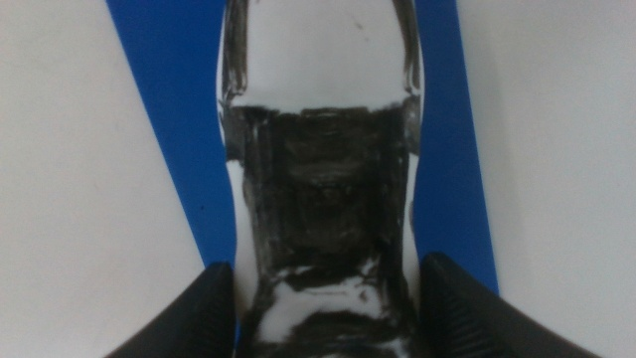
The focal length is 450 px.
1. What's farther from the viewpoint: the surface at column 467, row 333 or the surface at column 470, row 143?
The surface at column 470, row 143.
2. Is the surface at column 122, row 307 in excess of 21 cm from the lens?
No.
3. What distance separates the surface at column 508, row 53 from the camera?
14.7 cm.
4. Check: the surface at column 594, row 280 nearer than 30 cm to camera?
Yes.
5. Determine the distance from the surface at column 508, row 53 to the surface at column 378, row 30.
6.9 cm.
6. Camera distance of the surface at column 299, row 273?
9.1 cm.
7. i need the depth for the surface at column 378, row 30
9.7 cm.
